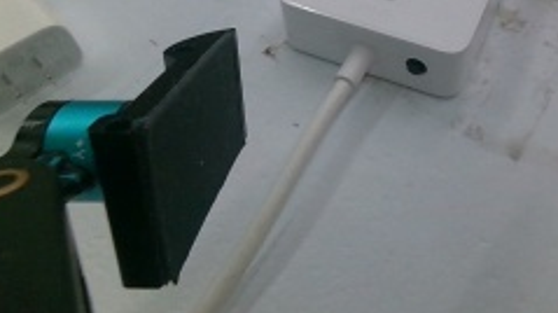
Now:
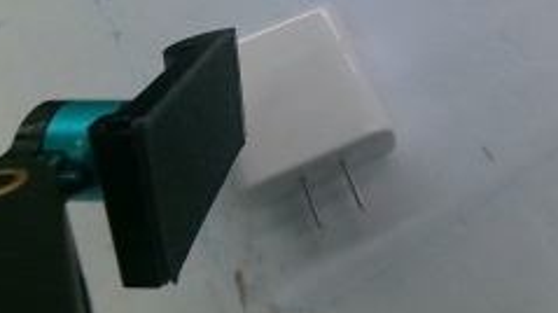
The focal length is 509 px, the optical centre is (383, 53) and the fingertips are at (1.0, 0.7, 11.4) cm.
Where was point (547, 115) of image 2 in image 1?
[192, 13]
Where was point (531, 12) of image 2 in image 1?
out of view
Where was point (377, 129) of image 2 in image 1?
[47, 26]
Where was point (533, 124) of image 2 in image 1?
[184, 20]
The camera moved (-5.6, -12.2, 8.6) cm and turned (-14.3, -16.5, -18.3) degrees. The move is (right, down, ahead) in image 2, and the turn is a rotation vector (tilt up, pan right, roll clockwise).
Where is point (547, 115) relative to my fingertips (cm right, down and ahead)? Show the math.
In image 1: (192, 13)
Lens distortion: small
With the camera's turn undone = (192, 13) rotated by (14.3, 16.5, 18.3) degrees = (381, -149)
Disparity in y = -149 - 115 = -264 px
Pixels from centre = -149 - 53 = -202 px
Depth = (focal length * move down - pixels from centre * move ahead) / disparity = (509 * (-12.2) - (-202) * 8.6) / (-264) = (-6209.8 - (-1737.2)) / (-264) = -4472.6 / (-264) = 16.9 cm
Right of the camera = (x - centre x) * depth / focal length = (547 - 383) * 16.9 / 509 = 5.4 cm
Down from the camera = (y - centre y) * depth / focal length = (115 - 53) * 16.9 / 509 = 2.1 cm
From the fingertips = (right, down, depth) - fingertips = (5.4, 2.1, 16.9) - (1.0, 0.7, 11.4) = (4.4, 1.4, 5.5) cm
Between the fingers? no
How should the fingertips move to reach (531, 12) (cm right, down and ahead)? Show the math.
In image 1: out of view, so can't triangulate
Depth: about 18.7 cm
Right of the camera = (x - centre x) * depth / focal length = (531 - 383) * 18.7 / 509 = 5.4 cm
Down from the camera = (y - centre y) * depth / focal length = (12 - 53) * 18.7 / 509 = -1.5 cm
From the fingertips = (right, down, depth) - fingertips = (5.4, -1.5, 18.7) - (1.0, 0.7, 11.4) = (4.4, -2.2, 7.3) cm
Between the fingers? no
